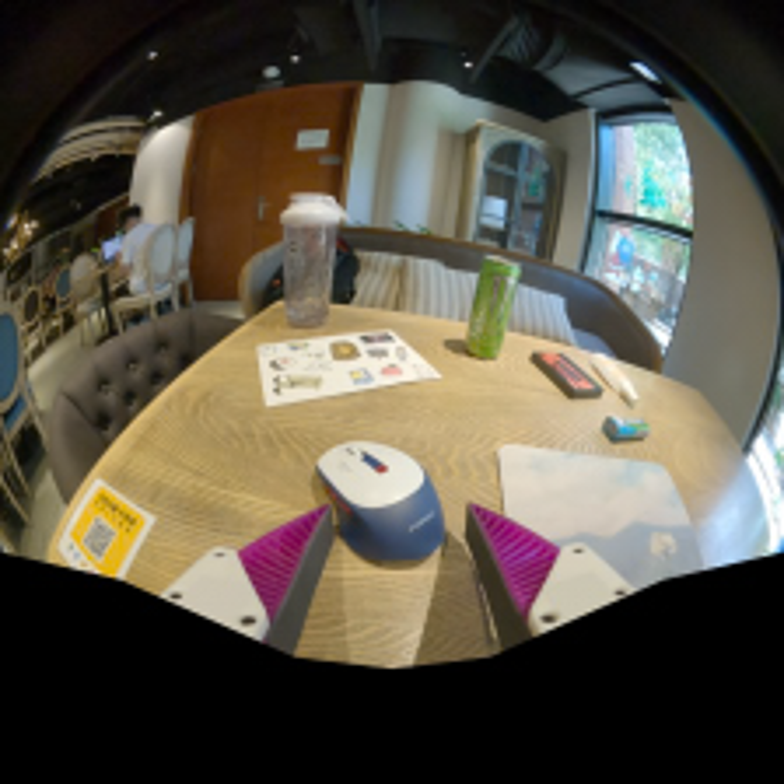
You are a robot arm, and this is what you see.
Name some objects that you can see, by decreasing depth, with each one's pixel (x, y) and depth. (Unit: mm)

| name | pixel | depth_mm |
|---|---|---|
| glass door cabinet | [512, 187] | 2052 |
| striped cushion | [379, 274] | 1339 |
| striped cushion | [428, 288] | 1192 |
| white pen | [600, 362] | 491 |
| white sticker sheet | [348, 362] | 403 |
| black and red box | [575, 383] | 402 |
| green can | [498, 278] | 390 |
| clear plastic bottle | [309, 222] | 387 |
| small blue object | [617, 428] | 306 |
| mouse pad | [628, 512] | 214 |
| white and blue computer mouse | [386, 502] | 182 |

